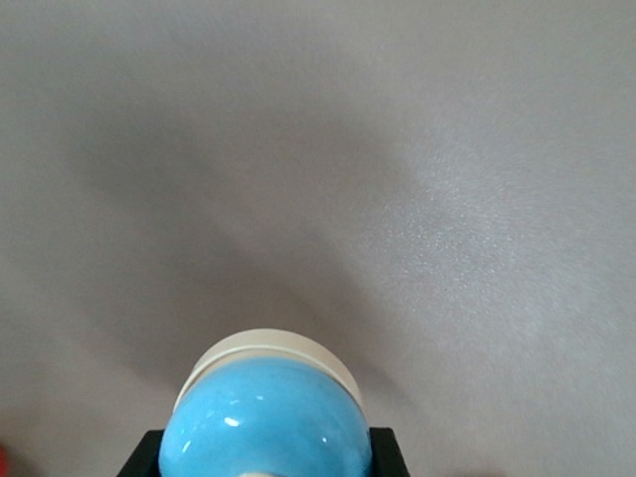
Q: distance between point (x=81, y=99) and point (x=353, y=199)? In m, please. No need to be exact. -> 0.11
Report the depth value at point (x=98, y=441). In m, please. No need to be exact. -> 0.20
Tell me the distance between the camera and point (x=509, y=247). In m, please. No need to be exact. -> 0.19
How far is point (x=353, y=199) from where the picture was taken? In m, please. No need to be exact. -> 0.19
Between point (x=16, y=439) and point (x=509, y=247), what's the distance? In m, please. No need to be exact. -> 0.22
Is the gap between the camera and point (x=438, y=143) smaller than 0.08 m? -> No
